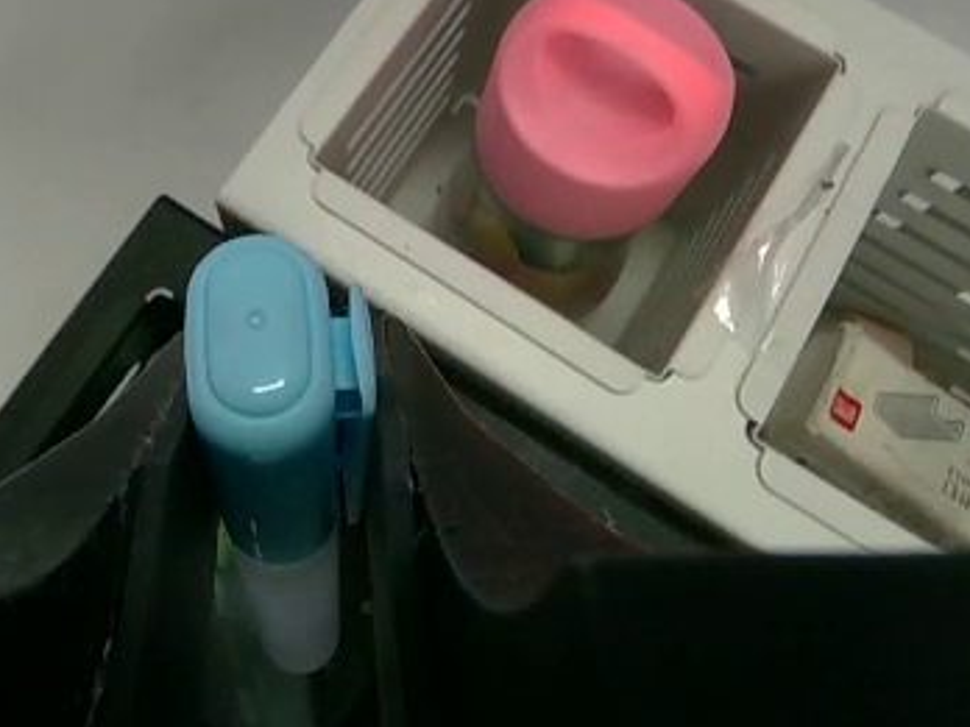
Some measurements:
The distance between the camera and the blue pen comes out to 10.6cm.
